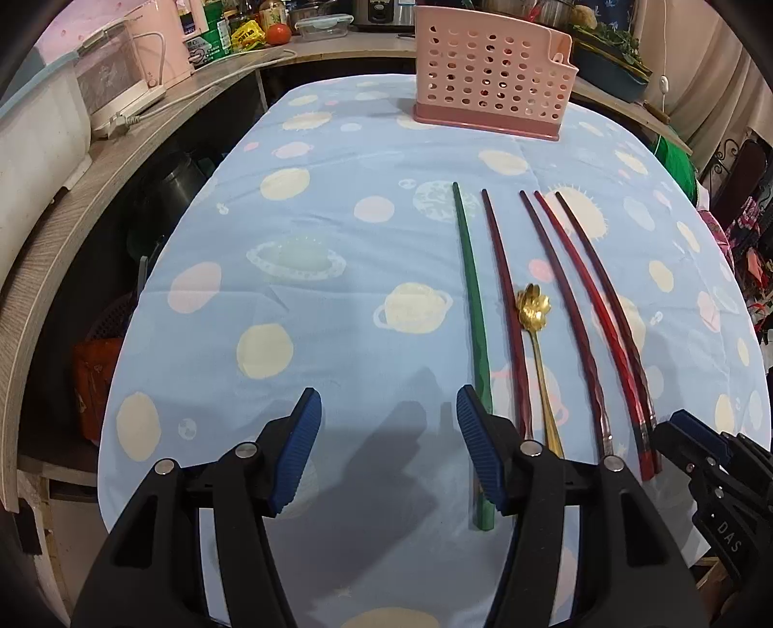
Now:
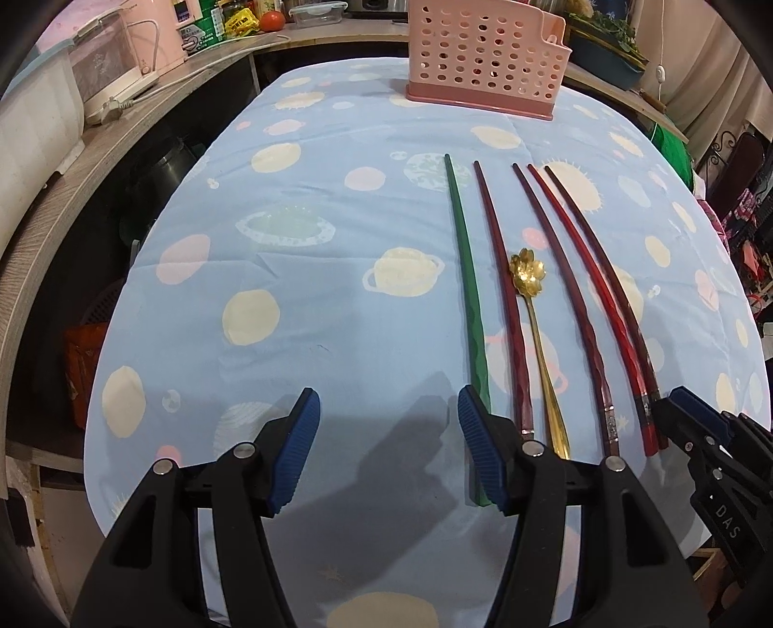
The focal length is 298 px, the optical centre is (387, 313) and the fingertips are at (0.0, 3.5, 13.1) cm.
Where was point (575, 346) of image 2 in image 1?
[577, 379]
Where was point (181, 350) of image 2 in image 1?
[196, 380]
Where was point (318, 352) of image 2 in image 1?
[331, 387]
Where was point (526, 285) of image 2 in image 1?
[532, 322]
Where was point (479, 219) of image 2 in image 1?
[487, 251]
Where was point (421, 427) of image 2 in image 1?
[425, 454]
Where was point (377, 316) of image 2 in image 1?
[388, 352]
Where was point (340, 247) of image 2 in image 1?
[351, 281]
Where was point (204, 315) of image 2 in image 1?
[216, 346]
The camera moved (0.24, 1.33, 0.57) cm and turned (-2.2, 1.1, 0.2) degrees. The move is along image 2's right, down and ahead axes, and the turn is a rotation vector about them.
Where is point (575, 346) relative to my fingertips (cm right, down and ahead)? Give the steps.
In image 1: (577, 379)
Lens distortion: too large to triangulate
Estimated depth ≈ 14.2 cm
Right of the camera ≈ 10.5 cm
Down from the camera ≈ 1.9 cm
Offset = (right, down, depth) - fingertips = (10.5, 1.9, 14.2) - (0.0, 3.5, 13.1) = (10.5, -1.6, 1.1) cm
Between the fingers? no
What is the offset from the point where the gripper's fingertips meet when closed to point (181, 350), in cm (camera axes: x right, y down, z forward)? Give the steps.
In image 1: (196, 380)
Lens distortion: too large to triangulate
Estimated depth ≈ 14.0 cm
Right of the camera ≈ -11.8 cm
Down from the camera ≈ 2.2 cm
Offset = (right, down, depth) - fingertips = (-11.8, 2.2, 14.0) - (0.0, 3.5, 13.1) = (-11.8, -1.3, 0.9) cm
Between the fingers? no
